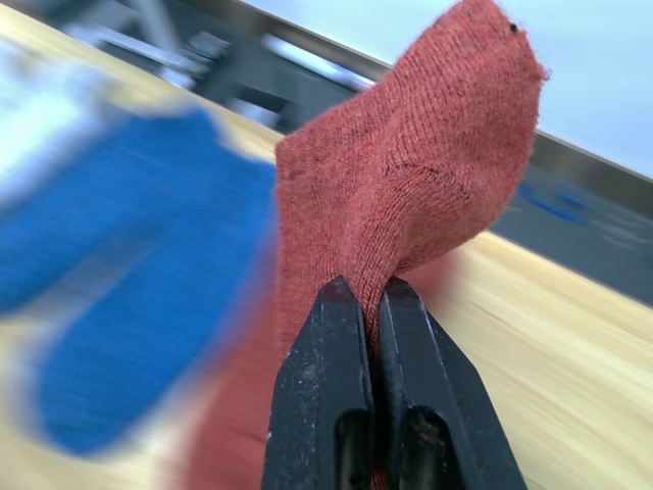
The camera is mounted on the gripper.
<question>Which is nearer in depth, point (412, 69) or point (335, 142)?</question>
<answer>point (412, 69)</answer>
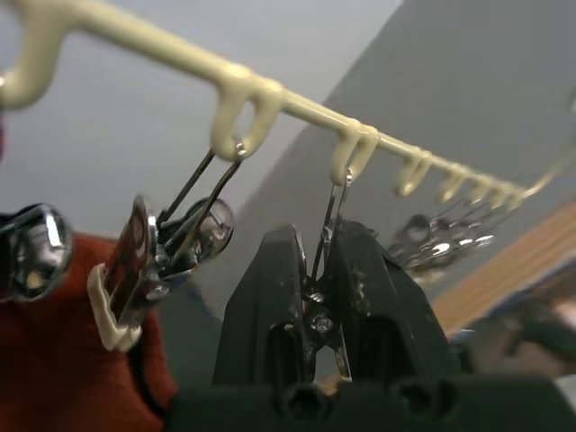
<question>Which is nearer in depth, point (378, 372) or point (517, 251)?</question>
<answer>point (378, 372)</answer>
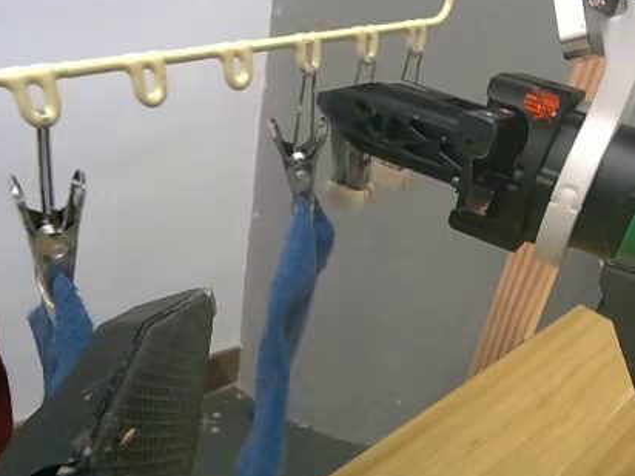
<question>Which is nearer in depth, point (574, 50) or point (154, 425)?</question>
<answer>point (154, 425)</answer>
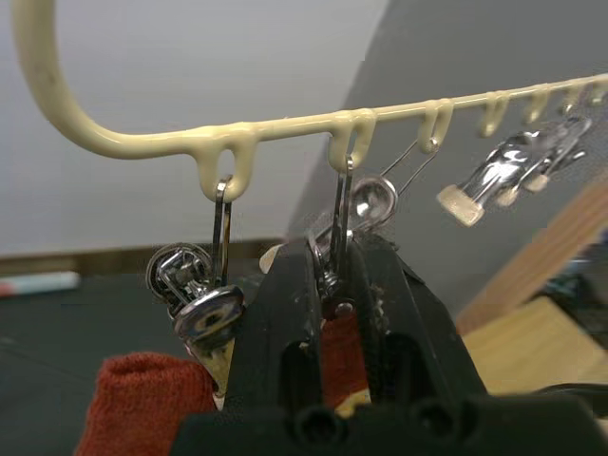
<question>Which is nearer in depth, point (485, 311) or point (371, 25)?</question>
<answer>point (485, 311)</answer>
